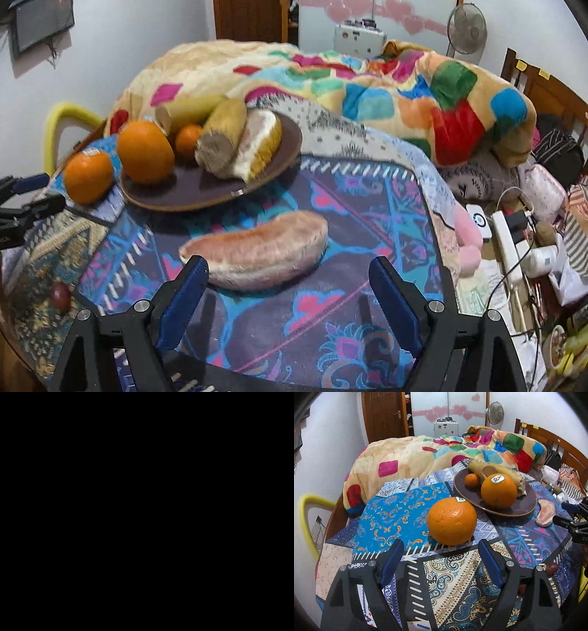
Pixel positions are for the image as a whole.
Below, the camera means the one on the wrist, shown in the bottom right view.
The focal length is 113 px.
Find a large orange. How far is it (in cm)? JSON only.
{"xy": [452, 521], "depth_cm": 11.9}
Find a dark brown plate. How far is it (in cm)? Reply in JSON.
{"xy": [522, 510], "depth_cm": 17.1}
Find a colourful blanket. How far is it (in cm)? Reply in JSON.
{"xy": [441, 453], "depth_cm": 43.3}
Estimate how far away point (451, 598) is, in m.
0.100
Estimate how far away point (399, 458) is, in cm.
44.3
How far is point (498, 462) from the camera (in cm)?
48.3
